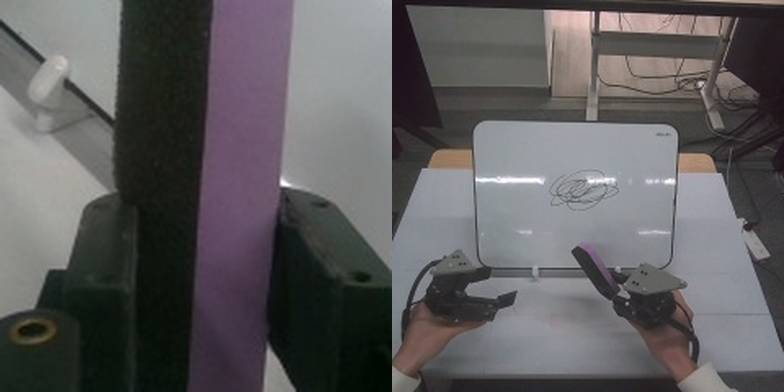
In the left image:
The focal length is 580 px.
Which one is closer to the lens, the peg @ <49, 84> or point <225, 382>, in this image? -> Point <225, 382> is nearer.
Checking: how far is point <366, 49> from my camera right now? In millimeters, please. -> Somewhere near 189 mm.
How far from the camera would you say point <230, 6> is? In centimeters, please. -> Estimated at 8.5 cm.
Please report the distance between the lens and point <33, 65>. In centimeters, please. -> About 29.3 cm.
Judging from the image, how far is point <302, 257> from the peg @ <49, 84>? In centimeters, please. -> The distance is about 18.4 cm.
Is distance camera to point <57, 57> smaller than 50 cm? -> yes
